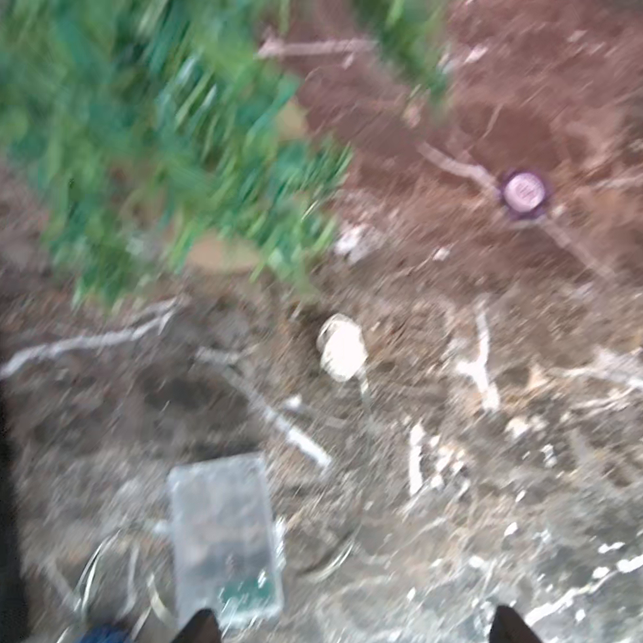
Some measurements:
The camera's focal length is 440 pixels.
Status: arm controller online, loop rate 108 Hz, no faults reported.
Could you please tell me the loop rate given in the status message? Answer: The reported loop rate is 108 Hz.
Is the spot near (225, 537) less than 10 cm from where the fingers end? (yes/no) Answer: No.
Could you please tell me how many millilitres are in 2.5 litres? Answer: There are 2,500 millilitres in 2.5 litres.
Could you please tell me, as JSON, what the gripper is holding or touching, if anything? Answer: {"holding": null, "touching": null}
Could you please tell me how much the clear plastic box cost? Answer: I'm afraid the photo can't tell me what the box cost.
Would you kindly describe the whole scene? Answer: This slightly blurry photo looks down on a brown and grey marble-patterned surface with white veins. A bushy green object, resembling artificial foliage, is at the upper left, with a small round purple item to the upper right and a small whitish object near the middle. A clear rectangular plastic box sits at the lower left, and two dark gripper tips show at the bottom edge.
